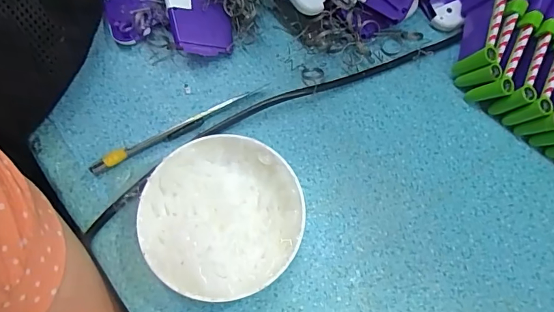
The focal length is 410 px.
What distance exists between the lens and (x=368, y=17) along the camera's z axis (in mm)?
328

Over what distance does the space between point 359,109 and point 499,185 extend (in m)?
0.115

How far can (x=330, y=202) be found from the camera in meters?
0.295

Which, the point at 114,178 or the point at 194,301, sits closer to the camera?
the point at 194,301

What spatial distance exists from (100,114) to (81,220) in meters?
0.086

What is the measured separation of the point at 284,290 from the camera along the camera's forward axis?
27.5 centimetres

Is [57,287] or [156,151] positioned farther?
[156,151]

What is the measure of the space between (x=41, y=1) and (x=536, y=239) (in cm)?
38.7

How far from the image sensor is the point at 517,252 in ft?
0.901

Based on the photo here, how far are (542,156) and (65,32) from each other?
35.7 cm

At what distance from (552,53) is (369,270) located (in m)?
0.195

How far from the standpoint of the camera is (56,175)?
0.319 meters

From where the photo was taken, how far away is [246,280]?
25.7 centimetres

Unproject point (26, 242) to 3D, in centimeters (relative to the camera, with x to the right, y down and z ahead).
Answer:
(-14.4, 5.0, 24.4)

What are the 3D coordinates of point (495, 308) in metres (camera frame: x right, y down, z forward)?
(0.142, 0.099, 0.263)

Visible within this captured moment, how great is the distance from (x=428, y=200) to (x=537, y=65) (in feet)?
0.391

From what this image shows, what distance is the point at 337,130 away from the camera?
317 mm

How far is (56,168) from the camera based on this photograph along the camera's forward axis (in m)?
0.320

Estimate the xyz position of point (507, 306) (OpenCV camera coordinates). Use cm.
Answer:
(15.0, 9.8, 26.3)

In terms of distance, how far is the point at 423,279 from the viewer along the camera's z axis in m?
0.273

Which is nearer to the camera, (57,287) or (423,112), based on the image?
(57,287)
